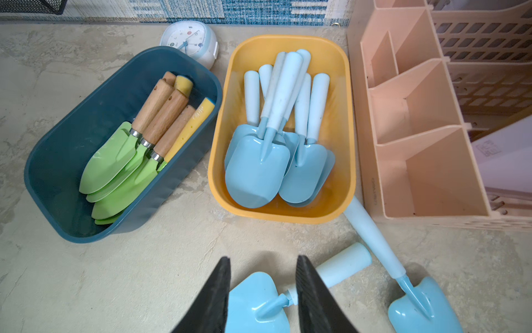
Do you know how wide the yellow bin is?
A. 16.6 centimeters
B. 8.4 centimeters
A
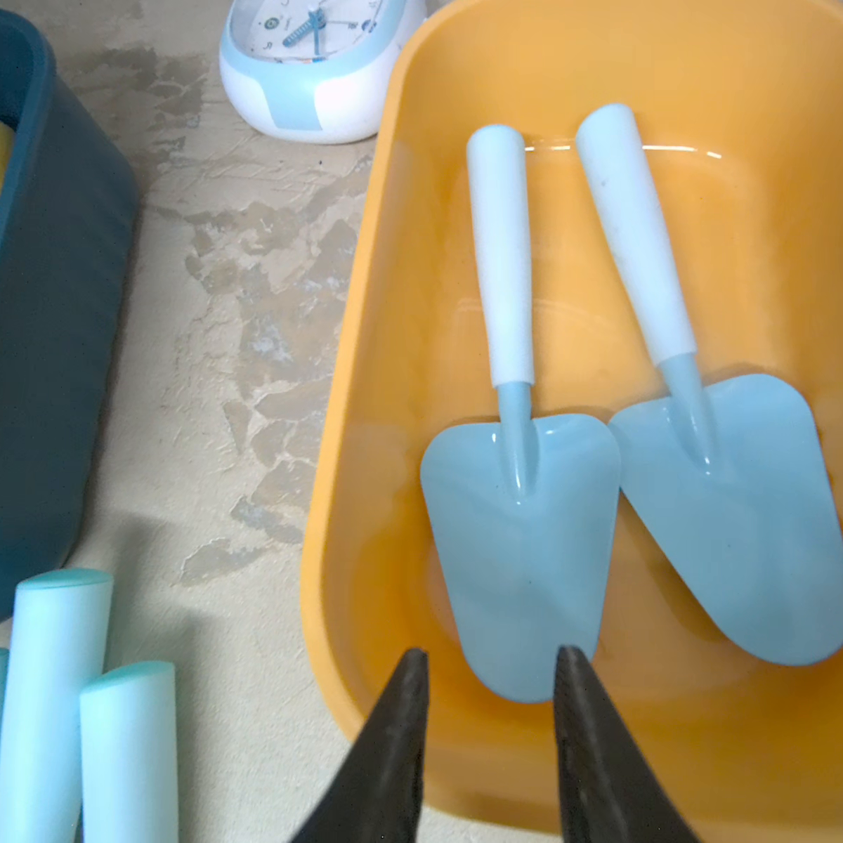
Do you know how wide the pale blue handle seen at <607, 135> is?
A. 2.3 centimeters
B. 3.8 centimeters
A
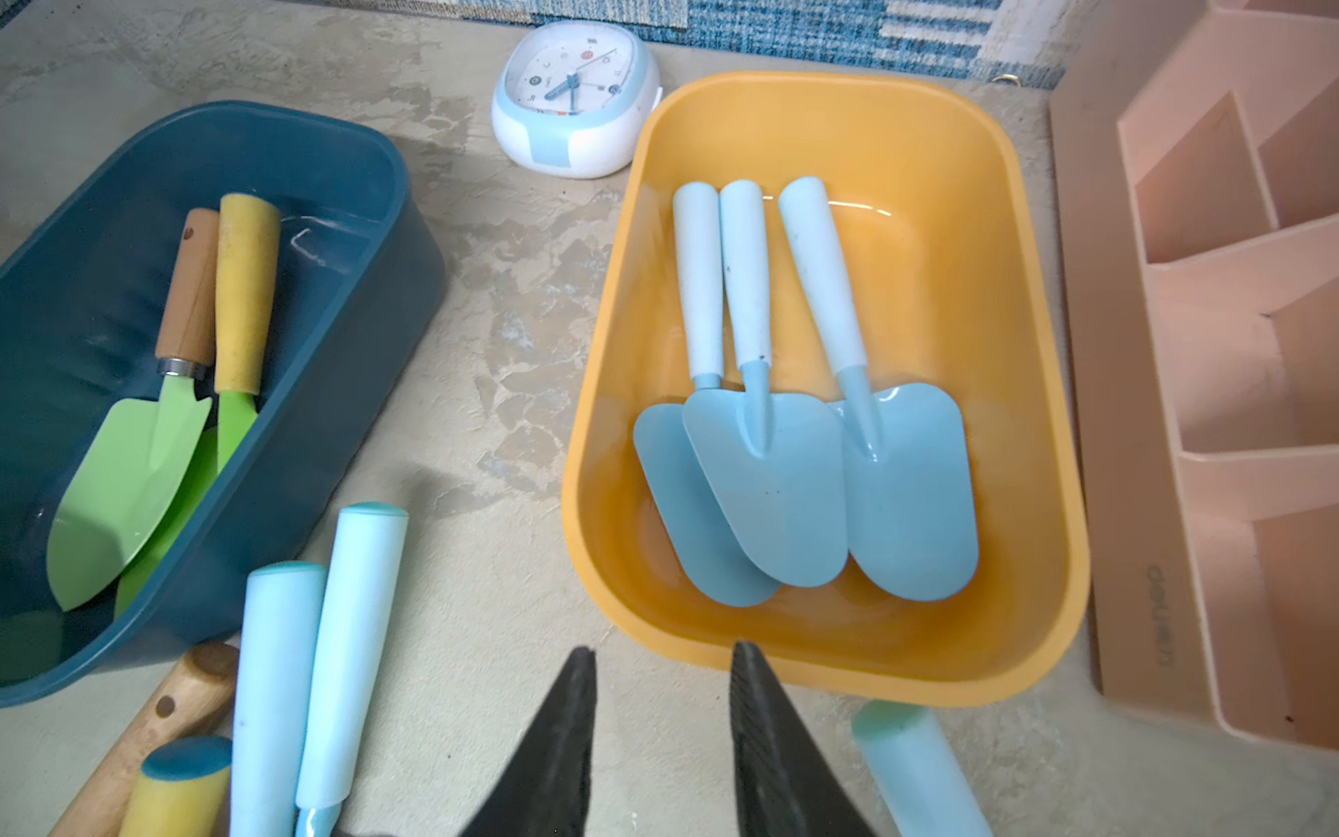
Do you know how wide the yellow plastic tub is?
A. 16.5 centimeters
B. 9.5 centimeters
A
